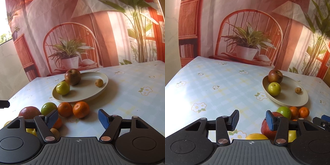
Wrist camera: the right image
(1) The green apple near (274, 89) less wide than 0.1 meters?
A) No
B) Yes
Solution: B
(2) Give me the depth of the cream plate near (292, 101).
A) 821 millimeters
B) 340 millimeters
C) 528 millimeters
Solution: B
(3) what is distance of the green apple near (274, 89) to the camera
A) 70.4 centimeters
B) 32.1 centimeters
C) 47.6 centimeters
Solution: B
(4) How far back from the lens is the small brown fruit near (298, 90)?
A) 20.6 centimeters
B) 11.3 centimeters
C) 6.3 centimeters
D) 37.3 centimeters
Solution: D
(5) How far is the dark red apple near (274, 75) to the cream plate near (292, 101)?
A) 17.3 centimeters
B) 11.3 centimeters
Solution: B
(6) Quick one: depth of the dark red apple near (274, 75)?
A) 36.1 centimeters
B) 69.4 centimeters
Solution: A
